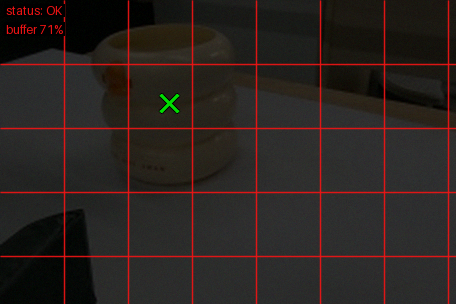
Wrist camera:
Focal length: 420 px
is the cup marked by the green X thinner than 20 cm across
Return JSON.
{"answer": true}
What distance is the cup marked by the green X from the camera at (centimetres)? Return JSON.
{"answer_cm": 28.5}
